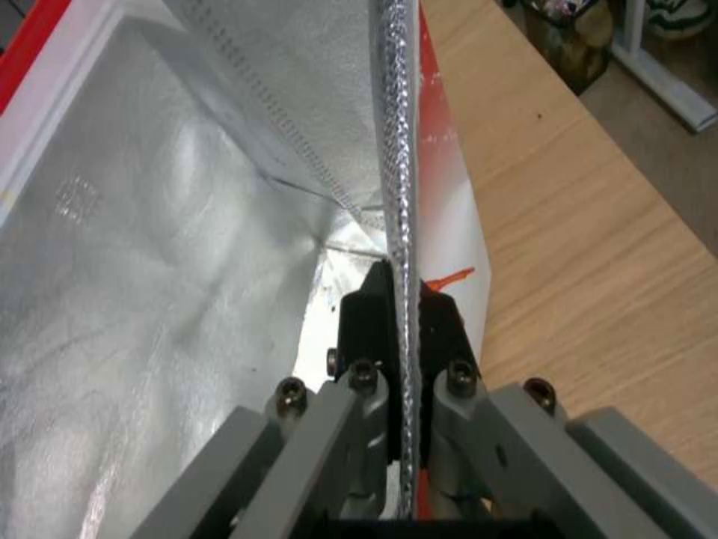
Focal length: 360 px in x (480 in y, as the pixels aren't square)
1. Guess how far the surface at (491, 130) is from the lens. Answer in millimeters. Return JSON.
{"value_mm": 421}
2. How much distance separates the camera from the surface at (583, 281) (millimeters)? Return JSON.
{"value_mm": 309}
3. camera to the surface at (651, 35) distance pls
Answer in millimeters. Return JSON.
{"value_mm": 1162}
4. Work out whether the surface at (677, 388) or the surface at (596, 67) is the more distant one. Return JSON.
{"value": "surface at (596, 67)"}
